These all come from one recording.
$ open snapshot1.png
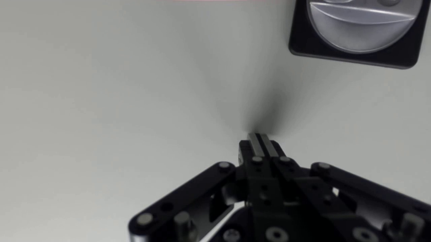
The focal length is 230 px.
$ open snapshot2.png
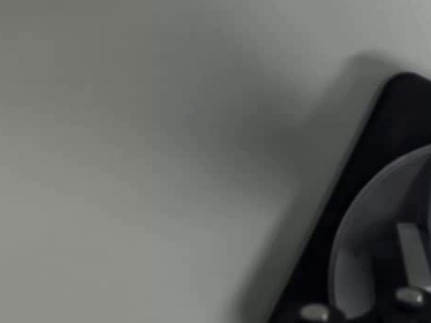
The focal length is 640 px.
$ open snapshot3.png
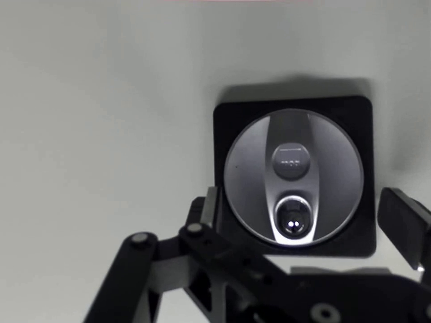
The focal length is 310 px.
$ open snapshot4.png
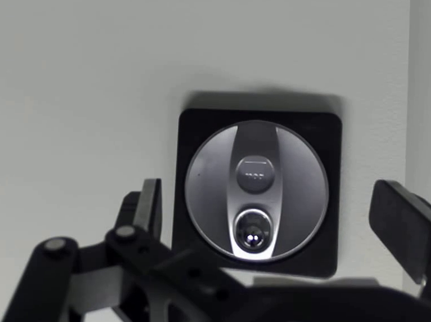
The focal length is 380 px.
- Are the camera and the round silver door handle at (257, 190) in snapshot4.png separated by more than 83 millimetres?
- Yep.
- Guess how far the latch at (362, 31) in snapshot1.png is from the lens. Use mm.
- 163 millimetres.
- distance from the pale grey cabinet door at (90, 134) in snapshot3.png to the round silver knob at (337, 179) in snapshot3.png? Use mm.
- 160 millimetres.
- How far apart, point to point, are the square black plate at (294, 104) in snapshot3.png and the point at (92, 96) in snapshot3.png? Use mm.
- 132 millimetres.
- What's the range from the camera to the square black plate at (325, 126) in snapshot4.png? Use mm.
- 218 millimetres.
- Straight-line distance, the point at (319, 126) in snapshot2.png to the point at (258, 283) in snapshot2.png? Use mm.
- 61 millimetres.
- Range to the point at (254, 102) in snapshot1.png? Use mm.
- 182 millimetres.
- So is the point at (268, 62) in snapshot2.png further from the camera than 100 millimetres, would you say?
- Yep.
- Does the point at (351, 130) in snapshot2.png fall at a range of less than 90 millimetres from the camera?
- Nope.
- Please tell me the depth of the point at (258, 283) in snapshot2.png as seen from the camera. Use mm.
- 233 millimetres.
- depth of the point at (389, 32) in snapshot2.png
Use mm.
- 214 millimetres.
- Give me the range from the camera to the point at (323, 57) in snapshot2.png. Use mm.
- 218 millimetres.
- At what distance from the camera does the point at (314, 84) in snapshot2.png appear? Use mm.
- 220 millimetres.
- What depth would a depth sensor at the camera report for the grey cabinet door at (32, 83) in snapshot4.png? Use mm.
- 236 millimetres.
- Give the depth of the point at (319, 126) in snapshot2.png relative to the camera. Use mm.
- 221 millimetres.
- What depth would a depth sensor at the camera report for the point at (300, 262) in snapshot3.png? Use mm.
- 188 millimetres.
